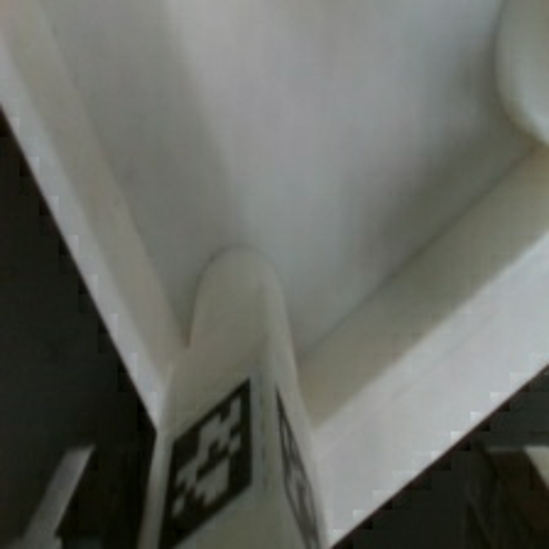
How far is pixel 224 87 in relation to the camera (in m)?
0.122

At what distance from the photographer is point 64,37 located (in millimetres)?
114

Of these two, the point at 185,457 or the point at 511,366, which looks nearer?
the point at 185,457

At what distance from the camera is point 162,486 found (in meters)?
0.074

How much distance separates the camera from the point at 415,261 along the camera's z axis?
0.460 ft

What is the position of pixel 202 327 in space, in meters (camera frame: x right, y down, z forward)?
(-0.023, 0.010, 0.116)

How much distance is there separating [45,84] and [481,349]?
0.132 meters

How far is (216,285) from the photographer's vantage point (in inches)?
4.94

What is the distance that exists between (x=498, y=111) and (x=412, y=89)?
3.1cm

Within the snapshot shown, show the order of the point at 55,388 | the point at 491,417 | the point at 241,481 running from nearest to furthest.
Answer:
the point at 241,481, the point at 55,388, the point at 491,417

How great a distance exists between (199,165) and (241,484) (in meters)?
0.071

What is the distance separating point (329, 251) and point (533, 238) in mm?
62

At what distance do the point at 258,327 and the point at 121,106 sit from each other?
0.194 ft

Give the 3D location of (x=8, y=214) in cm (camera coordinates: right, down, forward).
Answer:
(-8.7, -1.0, 12.5)

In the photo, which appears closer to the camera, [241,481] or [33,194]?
[241,481]

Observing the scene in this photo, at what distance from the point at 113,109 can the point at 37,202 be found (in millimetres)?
31

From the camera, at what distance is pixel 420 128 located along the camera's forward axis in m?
0.131

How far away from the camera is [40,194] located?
0.125 meters

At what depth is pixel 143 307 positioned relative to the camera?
0.117 m

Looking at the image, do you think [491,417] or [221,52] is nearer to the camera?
[221,52]

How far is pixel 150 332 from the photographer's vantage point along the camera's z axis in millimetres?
117

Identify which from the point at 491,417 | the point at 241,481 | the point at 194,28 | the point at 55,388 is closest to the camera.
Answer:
the point at 241,481

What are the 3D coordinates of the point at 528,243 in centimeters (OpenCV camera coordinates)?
(7.4, -0.4, 11.6)
